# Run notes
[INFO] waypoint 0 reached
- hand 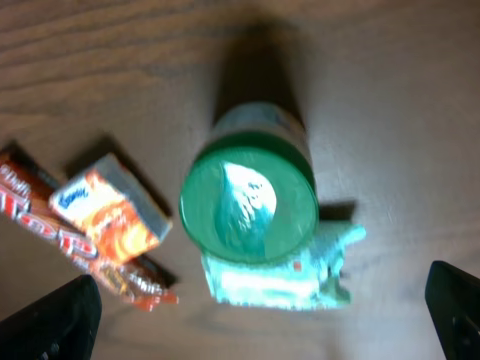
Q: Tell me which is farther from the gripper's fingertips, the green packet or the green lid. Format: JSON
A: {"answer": "green packet"}
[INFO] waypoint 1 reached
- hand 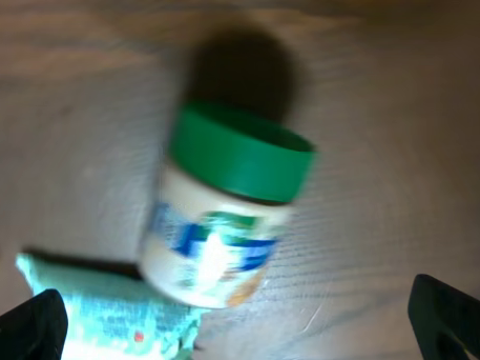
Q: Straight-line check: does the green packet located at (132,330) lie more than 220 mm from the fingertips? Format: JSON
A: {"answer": false}
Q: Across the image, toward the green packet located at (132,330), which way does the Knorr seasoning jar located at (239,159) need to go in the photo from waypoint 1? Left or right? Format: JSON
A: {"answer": "left"}
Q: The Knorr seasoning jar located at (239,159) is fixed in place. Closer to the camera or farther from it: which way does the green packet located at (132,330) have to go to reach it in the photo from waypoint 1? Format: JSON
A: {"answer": "closer"}
